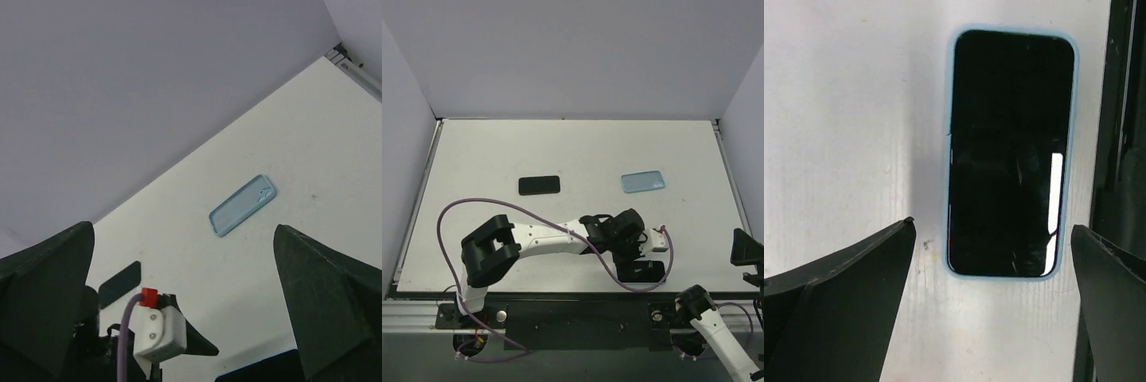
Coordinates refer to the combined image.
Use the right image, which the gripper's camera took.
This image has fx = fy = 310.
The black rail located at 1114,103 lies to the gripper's right.
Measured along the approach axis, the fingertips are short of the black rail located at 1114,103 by 9.3 cm.
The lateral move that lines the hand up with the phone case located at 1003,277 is 0.6 cm to the right.
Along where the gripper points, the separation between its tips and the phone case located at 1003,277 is 0.8 cm.
